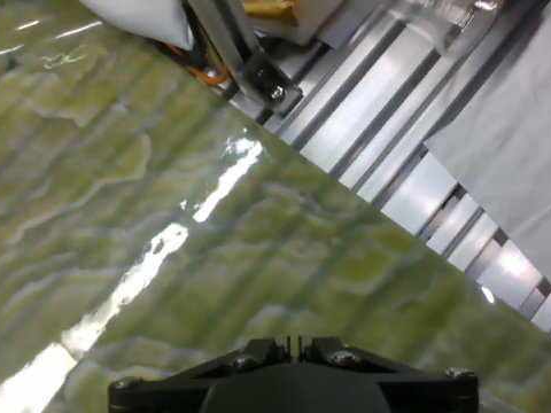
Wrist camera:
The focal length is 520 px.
* **range to the green mat at (83, 207):** 43 cm
* **range to the spot at (284, 217):** 38 cm
* **the spot at (117, 343)–the spot at (501, 122) distance:** 32 cm
* **the spot at (208, 267) depth value:** 38 cm
* **the spot at (501, 122) z distance from camera:** 37 cm
* **the spot at (24, 130) to the green mat at (83, 207) straight line:** 10 cm
